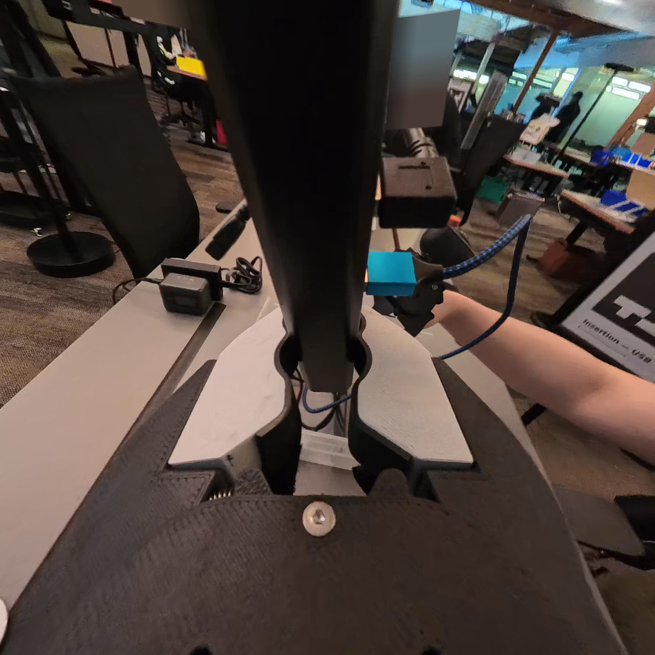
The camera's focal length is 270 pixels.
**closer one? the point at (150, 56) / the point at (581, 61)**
The point at (150, 56).

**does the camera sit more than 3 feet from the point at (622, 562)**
Nope.

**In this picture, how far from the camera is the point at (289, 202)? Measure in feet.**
About 0.2 feet.

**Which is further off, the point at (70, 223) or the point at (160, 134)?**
The point at (70, 223).

